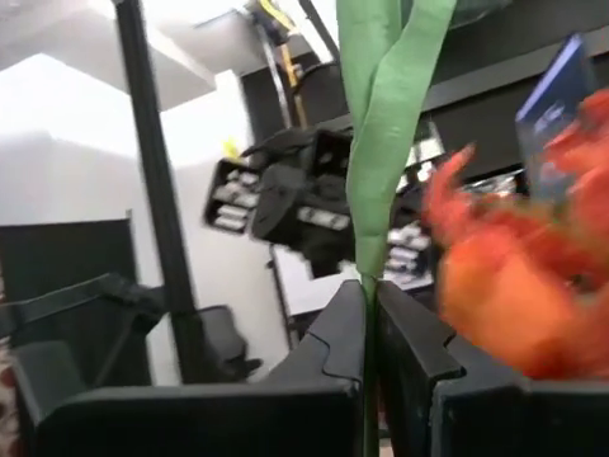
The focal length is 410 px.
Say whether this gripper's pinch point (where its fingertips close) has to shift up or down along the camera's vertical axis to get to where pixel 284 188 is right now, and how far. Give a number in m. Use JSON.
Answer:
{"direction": "up", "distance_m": 0.047}

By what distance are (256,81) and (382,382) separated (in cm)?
390.3

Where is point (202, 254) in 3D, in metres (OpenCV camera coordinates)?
(-0.903, 0.232, 3.761)

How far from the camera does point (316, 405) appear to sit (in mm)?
35

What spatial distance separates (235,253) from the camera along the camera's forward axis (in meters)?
3.720

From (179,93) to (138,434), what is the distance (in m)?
3.830

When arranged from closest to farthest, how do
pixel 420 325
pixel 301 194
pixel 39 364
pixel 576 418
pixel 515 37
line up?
pixel 576 418
pixel 420 325
pixel 301 194
pixel 39 364
pixel 515 37

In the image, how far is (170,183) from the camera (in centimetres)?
65.6

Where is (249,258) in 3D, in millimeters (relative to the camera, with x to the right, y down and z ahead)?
(-478, 263, 3692)

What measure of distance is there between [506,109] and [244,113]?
2.181 meters

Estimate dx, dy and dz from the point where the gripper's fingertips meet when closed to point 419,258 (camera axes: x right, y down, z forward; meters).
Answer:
(0.071, 0.005, 0.208)

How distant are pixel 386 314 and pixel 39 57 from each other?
3838 millimetres

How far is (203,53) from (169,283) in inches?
123.55

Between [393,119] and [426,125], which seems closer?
[393,119]

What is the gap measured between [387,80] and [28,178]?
3.569 meters

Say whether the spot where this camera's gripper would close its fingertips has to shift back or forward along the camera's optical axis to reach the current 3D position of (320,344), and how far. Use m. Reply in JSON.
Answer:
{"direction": "back", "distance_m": 0.037}

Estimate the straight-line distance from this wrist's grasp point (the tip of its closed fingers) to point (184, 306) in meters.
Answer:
0.572

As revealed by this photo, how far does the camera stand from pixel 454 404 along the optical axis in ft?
0.167

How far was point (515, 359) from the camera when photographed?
9.7 centimetres

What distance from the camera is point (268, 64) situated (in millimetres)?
3619

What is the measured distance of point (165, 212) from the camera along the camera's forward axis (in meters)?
0.648

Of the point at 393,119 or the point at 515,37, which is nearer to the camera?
the point at 393,119

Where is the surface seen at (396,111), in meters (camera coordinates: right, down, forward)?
(0.023, -0.030, 0.102)

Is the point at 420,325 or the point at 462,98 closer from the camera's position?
the point at 420,325

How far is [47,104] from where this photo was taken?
9.934ft

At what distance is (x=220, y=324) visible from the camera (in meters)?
3.648

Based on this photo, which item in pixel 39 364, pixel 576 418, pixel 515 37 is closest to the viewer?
pixel 576 418
